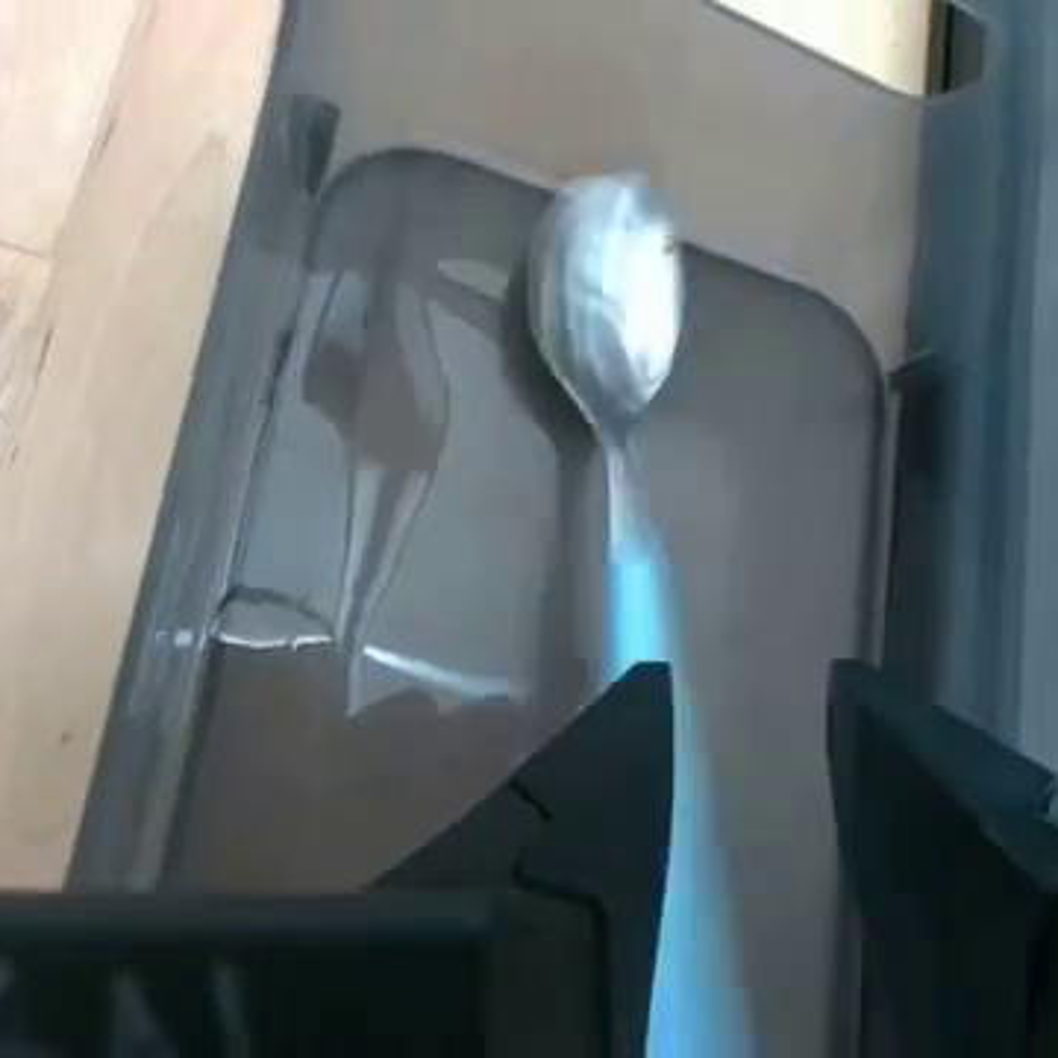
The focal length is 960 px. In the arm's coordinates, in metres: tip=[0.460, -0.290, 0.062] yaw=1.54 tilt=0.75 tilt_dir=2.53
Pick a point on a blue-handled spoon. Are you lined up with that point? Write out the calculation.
Blue-handled spoon: at (606, 307)
Where the gripper would land if it went straight down: (552, 722)
Error right in the picture ≈ 0.002 m
Error up in the picture ≈ 0.071 m
Picture right, in the arm's axes = (cos(yaw), sin(yaw)) = (cos(1.54), sin(1.54)) = (0.031, 1.000)
Picture up, in the arm's axes = (-sin(yaw), cos(yaw)) = (-1.000, 0.031)
Move = error right × picture right + error up × picture up = 0.002 × (0.031, 1.000) + 0.071 × (-1.000, 0.031) = (-0.071, 0.004) m
Goal = tip + move = (0.460, -0.290) + (-0.071, 0.004) = (0.389, -0.286) m
Distance to move = √((-0.071)² + 0.004²) = 0.071 m
Lined up (within 0.02 m)? 0.071 ≥ 0.02, so no
